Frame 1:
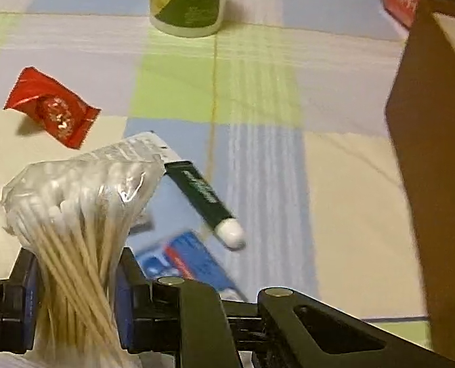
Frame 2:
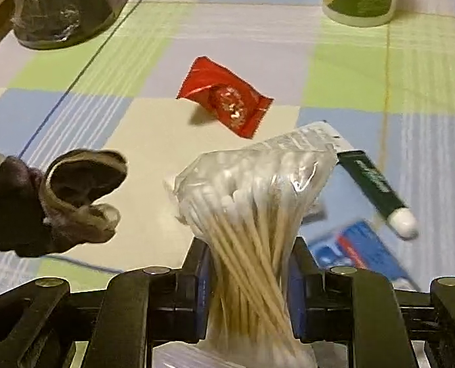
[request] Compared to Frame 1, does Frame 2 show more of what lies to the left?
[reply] Yes
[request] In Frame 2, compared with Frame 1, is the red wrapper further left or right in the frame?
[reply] Right
